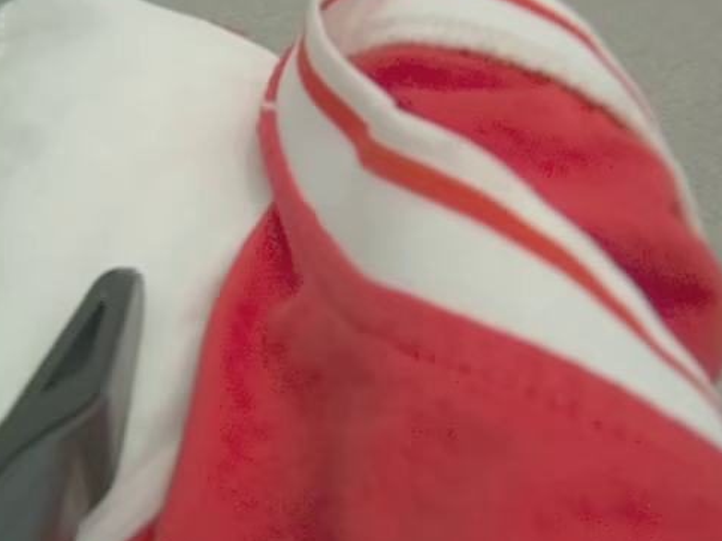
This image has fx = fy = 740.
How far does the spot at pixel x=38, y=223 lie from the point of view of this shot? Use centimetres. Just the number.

11.2

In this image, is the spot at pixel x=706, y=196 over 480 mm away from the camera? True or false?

False

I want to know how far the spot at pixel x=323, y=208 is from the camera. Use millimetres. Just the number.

106

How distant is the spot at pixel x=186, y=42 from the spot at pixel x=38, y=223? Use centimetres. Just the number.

5.5

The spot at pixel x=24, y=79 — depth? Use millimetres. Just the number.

131

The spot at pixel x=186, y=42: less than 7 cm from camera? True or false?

False

